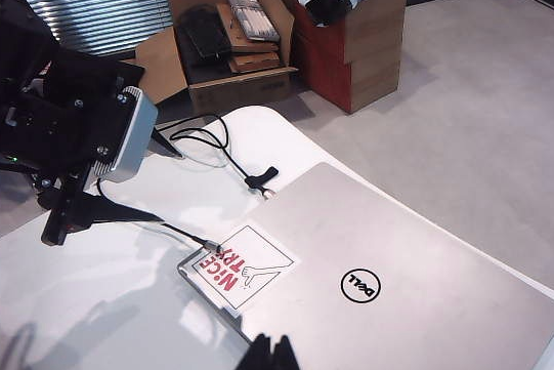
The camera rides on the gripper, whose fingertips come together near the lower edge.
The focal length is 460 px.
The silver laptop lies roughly 368 mm from the fingertips.
